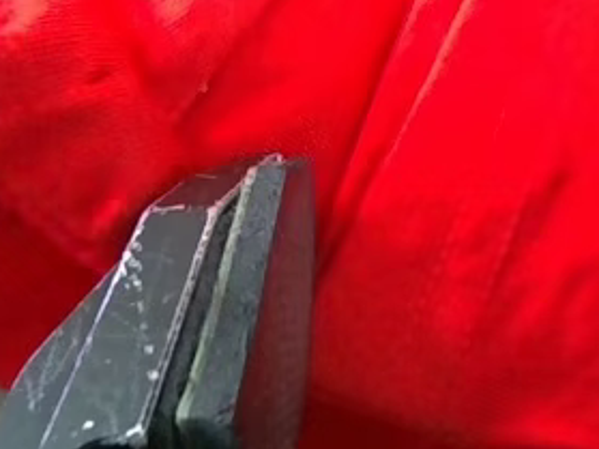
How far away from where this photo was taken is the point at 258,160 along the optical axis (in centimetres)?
8.4

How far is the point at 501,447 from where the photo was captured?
0.317 ft

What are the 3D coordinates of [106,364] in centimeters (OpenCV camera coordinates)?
(-1.4, 1.0, 6.4)

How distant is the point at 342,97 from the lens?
4.07 inches

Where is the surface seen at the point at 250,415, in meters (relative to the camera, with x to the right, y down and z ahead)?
(-0.003, 0.014, 0.066)

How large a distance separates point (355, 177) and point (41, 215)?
3.5cm

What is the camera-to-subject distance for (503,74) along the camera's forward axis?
0.103 metres

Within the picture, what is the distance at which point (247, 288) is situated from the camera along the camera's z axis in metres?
0.069

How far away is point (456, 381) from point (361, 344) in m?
0.011

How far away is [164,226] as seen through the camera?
7.4 cm

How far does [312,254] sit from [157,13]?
0.103 ft

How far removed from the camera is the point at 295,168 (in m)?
0.084

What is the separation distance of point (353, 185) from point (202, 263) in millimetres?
34

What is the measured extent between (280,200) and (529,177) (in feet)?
0.124

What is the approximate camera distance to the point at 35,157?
3.24 inches

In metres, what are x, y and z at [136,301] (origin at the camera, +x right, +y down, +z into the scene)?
(-0.012, 0.006, 0.068)

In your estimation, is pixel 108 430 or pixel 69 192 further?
pixel 69 192

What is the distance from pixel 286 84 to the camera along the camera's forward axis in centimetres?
10.1

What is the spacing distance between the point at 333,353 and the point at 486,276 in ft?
0.064
